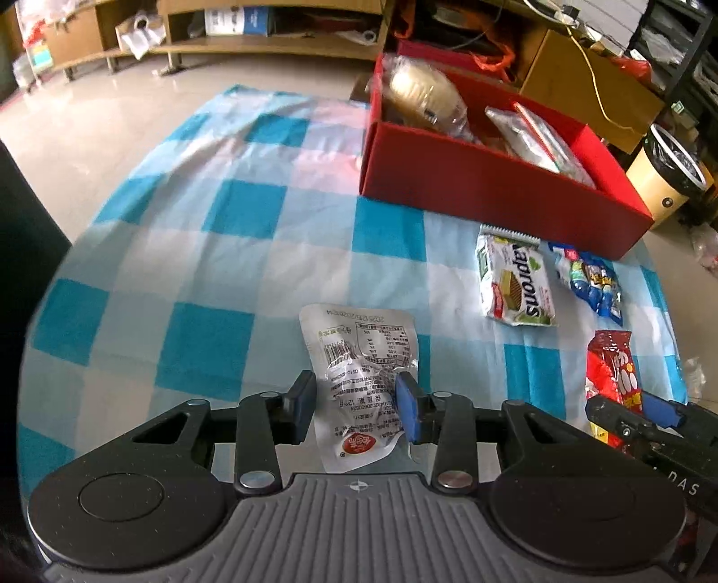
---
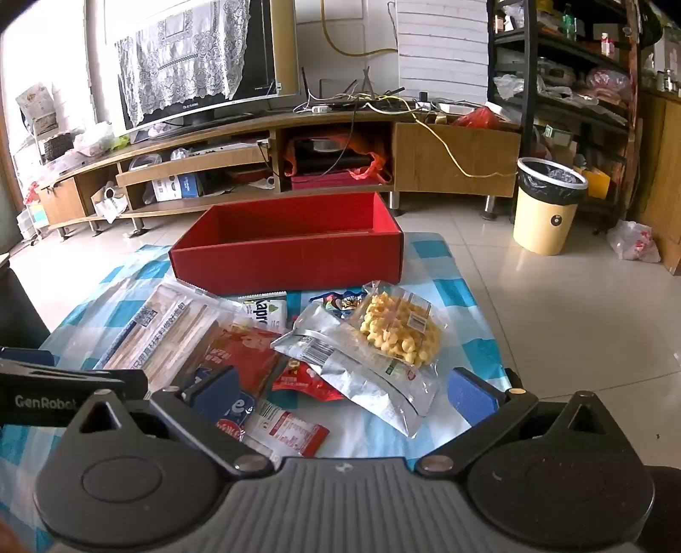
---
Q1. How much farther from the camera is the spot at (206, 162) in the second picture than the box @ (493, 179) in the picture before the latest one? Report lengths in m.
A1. 0.725 meters.

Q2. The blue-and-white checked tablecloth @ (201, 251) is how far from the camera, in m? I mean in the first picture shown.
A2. 0.211 meters.

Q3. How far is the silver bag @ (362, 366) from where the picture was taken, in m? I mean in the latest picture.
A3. 0.247 meters.

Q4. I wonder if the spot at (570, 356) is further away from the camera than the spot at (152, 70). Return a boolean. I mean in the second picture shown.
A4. False

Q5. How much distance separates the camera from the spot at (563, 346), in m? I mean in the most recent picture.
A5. 0.606 meters.

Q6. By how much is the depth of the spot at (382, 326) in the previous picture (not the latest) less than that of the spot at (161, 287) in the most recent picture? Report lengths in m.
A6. 0.105 meters.

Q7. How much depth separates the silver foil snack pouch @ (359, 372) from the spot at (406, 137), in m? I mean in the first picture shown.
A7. 0.052 meters.

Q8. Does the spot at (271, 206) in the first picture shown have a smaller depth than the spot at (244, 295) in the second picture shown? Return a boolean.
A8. True

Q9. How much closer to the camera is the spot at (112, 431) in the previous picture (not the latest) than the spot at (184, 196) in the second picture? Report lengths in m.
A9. 0.968 meters.

